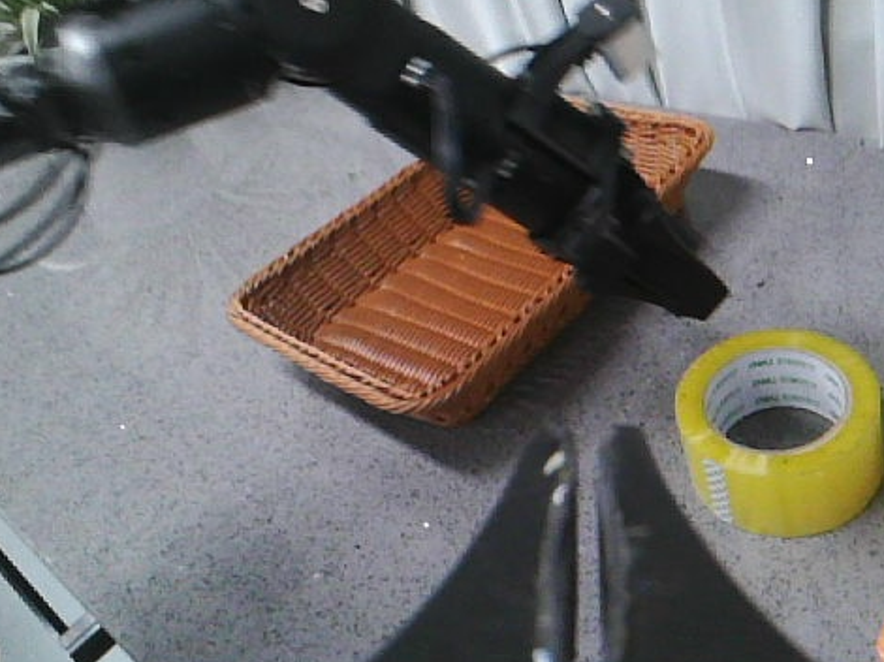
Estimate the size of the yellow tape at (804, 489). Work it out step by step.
Actual size ≈ 11.8 cm
Edges: (779, 331), (779, 535)
Size in the image = 535 − 331 = 204 px
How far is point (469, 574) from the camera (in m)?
0.081
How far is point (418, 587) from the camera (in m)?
0.524
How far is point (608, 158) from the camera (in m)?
0.435
